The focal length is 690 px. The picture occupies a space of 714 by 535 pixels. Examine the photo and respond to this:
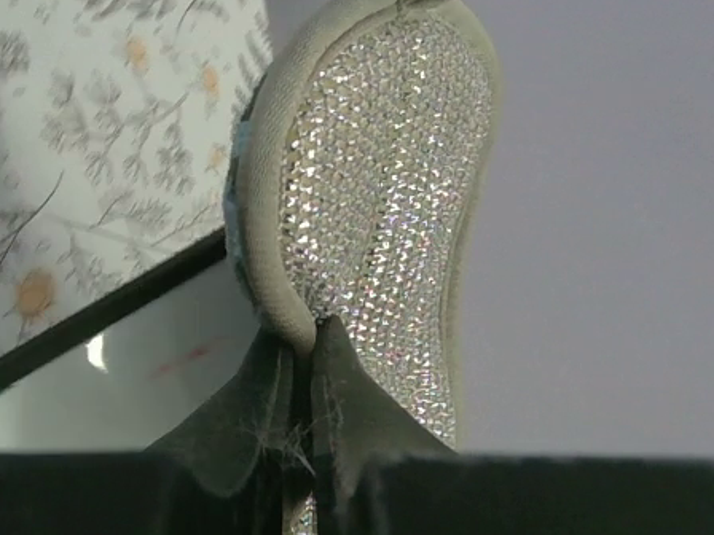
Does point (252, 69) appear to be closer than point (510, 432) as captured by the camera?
Yes

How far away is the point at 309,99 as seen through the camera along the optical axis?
122 millimetres

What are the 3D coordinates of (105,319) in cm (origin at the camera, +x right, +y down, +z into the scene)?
(-5.7, 1.2, 15.2)

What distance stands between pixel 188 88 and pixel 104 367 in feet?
0.810

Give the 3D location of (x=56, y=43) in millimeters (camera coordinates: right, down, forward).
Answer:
(-132, -98, 290)

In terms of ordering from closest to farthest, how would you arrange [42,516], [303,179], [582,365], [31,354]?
[42,516] < [303,179] < [31,354] < [582,365]

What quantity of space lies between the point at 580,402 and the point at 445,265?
1.208 feet

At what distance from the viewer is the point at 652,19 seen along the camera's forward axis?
0.404 meters

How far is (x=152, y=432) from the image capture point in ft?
0.553

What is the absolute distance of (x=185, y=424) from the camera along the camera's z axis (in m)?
0.086

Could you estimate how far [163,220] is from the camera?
348 millimetres

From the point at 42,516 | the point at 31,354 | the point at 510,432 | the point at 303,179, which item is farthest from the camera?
the point at 510,432

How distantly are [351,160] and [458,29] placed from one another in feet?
0.111

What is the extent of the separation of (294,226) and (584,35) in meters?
0.355

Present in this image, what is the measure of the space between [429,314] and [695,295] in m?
0.338

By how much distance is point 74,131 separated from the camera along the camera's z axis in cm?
29.8

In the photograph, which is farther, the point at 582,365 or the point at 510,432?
the point at 510,432

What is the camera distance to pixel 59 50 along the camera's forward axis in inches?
11.46

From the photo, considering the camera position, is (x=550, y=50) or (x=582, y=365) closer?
(x=550, y=50)

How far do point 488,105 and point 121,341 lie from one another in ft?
0.317

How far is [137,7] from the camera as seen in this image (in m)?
0.334

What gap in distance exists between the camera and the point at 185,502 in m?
0.035

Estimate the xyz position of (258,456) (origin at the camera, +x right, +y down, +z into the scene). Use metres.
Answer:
(-0.011, 0.020, 0.074)
